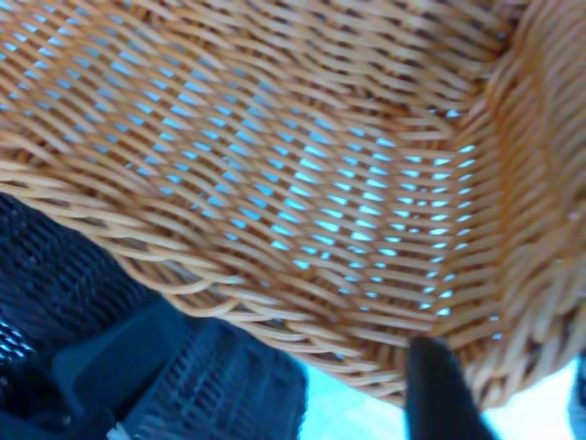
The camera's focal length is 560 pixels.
> How far back from the lens is point (463, 412) in centimetres?
9.3
> For this image, determine the depth of point (456, 416). Report lengths in centimetres.
9.2
> how far away is point (463, 412) from point (456, 416)
Report lengths in centimetres.
0.2
